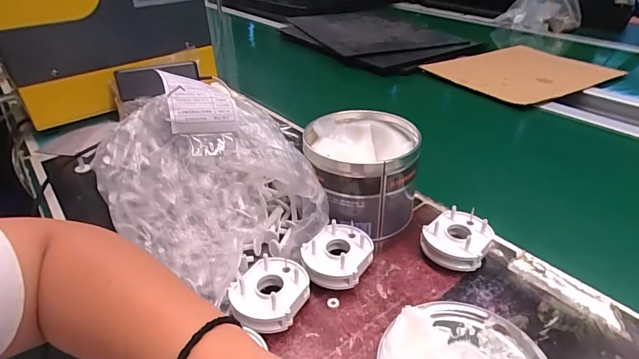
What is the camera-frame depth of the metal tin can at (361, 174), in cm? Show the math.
Opposite edges: (374, 110), (374, 241)
True size across the view ≈ 15.3 cm
Size in the image = 241 - 110 = 131 px
Focal length ≈ 400 px
Distance from the camera = focal length * true size / size in the image = 400 * 15.3 / 131 = 46.7 cm
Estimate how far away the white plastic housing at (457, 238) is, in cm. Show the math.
Opposite edges: (420, 235), (494, 235)
True size across the view ≈ 7.8 cm
Size in the image = 494 - 420 = 74 px
Distance from the camera = focal length * true size / size in the image = 400 * 7.8 / 74 = 42.2 cm
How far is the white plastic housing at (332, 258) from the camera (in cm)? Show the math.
Opposite edges: (300, 253), (373, 253)
True size across the view ≈ 7.3 cm
Size in the image = 373 - 300 = 73 px
Distance from the camera = focal length * true size / size in the image = 400 * 7.3 / 73 = 40.0 cm
